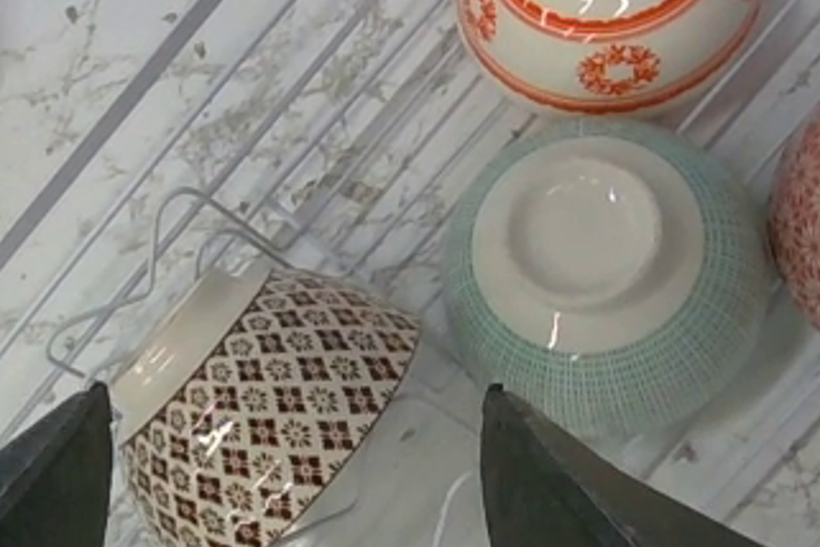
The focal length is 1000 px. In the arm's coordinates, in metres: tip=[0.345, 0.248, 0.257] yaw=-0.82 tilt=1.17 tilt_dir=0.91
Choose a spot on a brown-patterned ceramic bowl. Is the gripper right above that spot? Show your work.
Brown-patterned ceramic bowl: at (251, 394)
Spot straight below the gripper: (526, 506)
Offset right in the image ≈ -0.058 m
Offset up in the image ≈ 0.026 m
Image right, in the arm's axes = (cos(yaw), sin(yaw)) = (cos(-0.82), sin(-0.82)) = (0.682, -0.731)
Image up, in the arm's axes = (-sin(yaw), cos(yaw)) = (0.731, 0.682)
Move = offset right × image right + offset up × image up = -0.058 × (0.682, -0.731) + 0.026 × (0.731, 0.682) = (-0.021, 0.060) m
Target = tip + move = (0.345, 0.248) + (-0.021, 0.060) = (0.324, 0.308) m
Length of the move = √((-0.021)² + 0.060²) = 0.064 m
Lined up (within 0.02 m)? 0.064 ≥ 0.02, so no
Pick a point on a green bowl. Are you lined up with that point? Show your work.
Green bowl: at (604, 251)
Spot straight below the gripper: (526, 506)
Offset right in the image ≈ 0.040 m
Offset up in the image ≈ 0.069 m
Image right, in the arm's axes = (cos(yaw), sin(yaw)) = (cos(-0.82), sin(-0.82)) = (0.682, -0.731)
Image up, in the arm's axes = (-sin(yaw), cos(yaw)) = (0.731, 0.682)
Move = offset right × image right + offset up × image up = 0.040 × (0.682, -0.731) + 0.069 × (0.731, 0.682) = (0.078, 0.018) m
Target = tip + move = (0.345, 0.248) + (0.078, 0.018) = (0.423, 0.266) m
Length of the move = √(0.078² + 0.018²) = 0.080 m
Lined up (within 0.02 m)? 0.080 ≥ 0.02, so no
